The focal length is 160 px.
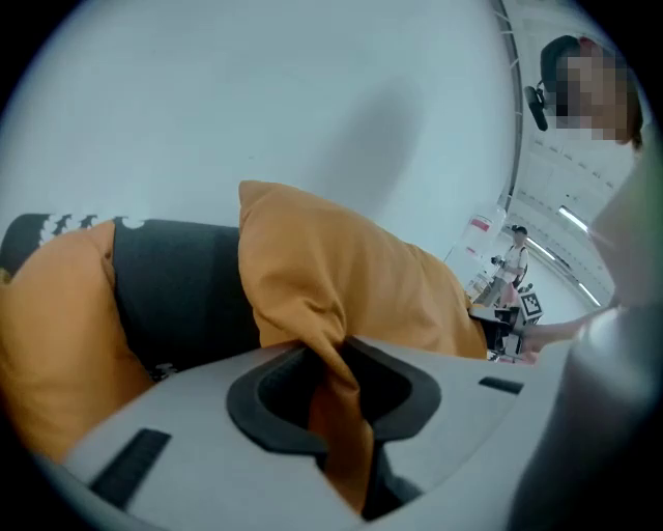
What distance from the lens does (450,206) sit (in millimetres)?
720

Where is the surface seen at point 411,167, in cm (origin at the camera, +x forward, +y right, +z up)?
(43.0, 26.4, 31.2)

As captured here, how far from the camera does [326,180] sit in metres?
0.332

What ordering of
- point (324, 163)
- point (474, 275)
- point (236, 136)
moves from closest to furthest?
point (236, 136) < point (324, 163) < point (474, 275)

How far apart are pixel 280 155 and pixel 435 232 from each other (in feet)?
2.871

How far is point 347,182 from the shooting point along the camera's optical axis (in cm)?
36.0

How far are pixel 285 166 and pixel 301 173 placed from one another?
0.125 ft

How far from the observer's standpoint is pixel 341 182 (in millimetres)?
352

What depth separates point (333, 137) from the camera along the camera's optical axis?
0.278 metres

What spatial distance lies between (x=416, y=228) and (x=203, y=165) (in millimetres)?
757

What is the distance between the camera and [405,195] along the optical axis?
19.21 inches

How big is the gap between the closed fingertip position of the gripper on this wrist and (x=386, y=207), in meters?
0.471

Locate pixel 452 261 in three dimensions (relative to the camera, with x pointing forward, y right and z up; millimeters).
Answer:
(1150, 1045, 11)

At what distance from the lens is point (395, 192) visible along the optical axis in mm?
456

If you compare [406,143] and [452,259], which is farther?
[452,259]

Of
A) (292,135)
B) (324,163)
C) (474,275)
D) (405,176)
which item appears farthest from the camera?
(474,275)

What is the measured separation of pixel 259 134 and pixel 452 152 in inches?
29.13

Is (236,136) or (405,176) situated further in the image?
(405,176)

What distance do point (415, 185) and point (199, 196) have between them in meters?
0.623

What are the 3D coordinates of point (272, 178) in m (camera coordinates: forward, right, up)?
(0.275, -0.113, 0.165)

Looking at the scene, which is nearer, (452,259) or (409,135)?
(409,135)

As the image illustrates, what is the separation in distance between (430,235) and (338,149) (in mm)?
717

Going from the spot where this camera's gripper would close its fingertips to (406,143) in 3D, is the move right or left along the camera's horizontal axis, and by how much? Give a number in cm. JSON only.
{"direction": "right", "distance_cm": 21.5}

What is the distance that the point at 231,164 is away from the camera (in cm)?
22.2

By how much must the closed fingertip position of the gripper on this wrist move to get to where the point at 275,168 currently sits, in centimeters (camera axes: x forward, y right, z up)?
(15.6, -11.5, 23.6)

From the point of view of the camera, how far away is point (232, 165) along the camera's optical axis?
8.80 inches
